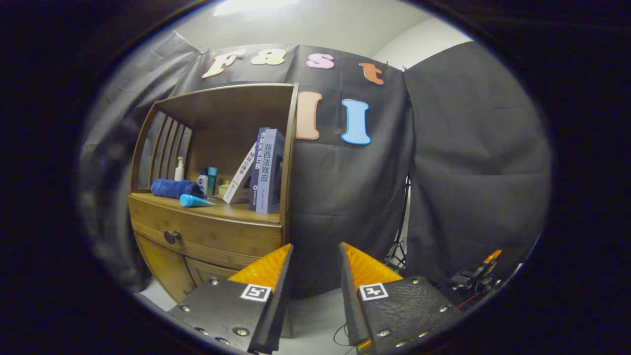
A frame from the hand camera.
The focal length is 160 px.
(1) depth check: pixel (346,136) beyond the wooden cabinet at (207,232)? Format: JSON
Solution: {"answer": true}
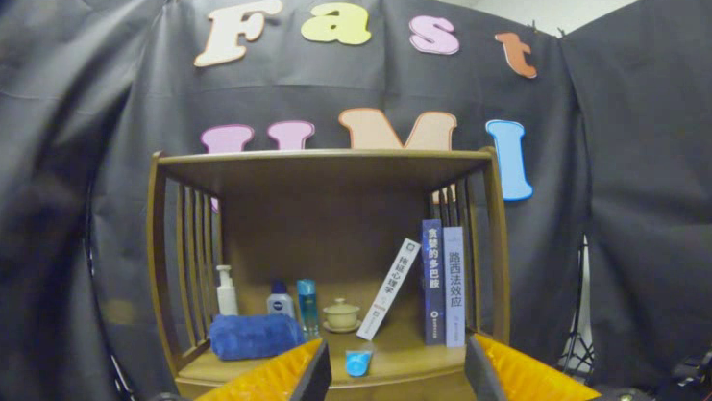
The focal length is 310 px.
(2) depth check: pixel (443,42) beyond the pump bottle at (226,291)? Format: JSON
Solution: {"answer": true}
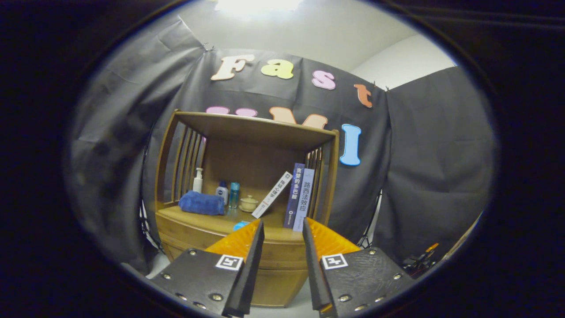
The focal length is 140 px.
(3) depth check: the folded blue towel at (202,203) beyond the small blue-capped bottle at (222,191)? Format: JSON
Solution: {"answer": false}
